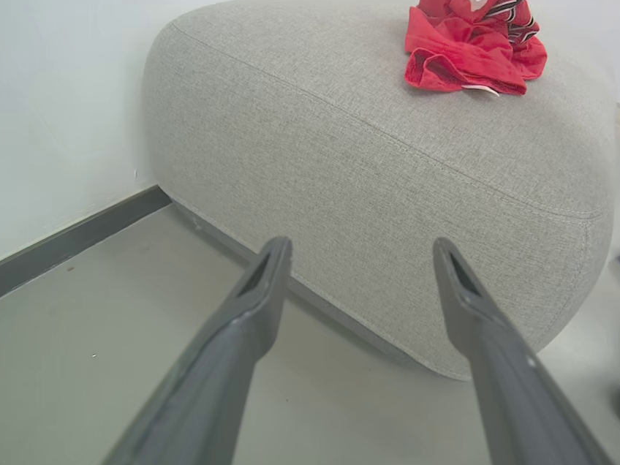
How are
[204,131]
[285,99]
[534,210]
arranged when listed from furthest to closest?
[204,131]
[285,99]
[534,210]

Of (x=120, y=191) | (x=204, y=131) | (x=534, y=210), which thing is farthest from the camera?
(x=120, y=191)

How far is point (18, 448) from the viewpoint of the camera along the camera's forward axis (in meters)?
0.386

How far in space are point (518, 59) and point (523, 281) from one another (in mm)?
263

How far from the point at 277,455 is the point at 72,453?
0.214 meters

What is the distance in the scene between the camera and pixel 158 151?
484 millimetres

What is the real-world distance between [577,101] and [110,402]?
66.6 centimetres

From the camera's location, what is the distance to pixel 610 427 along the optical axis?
45.9cm

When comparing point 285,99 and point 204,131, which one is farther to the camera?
point 204,131

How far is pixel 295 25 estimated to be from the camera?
39.4 cm

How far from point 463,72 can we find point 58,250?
0.575 metres

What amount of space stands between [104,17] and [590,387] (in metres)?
0.847

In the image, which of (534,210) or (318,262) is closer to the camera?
(534,210)

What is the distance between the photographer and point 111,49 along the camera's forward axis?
45.7 centimetres

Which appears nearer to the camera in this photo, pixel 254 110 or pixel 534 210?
pixel 534 210

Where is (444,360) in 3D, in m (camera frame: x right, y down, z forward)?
(0.149, 0.143, 0.377)

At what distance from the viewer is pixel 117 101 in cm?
49.8

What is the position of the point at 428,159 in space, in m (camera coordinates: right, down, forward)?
(0.105, -0.065, 0.302)

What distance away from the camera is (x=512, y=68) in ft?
1.150

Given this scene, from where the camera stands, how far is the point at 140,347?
480 mm

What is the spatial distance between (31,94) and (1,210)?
0.144 m

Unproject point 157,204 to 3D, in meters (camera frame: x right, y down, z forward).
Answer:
(-0.257, -0.048, 0.642)

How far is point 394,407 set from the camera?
18.14 inches
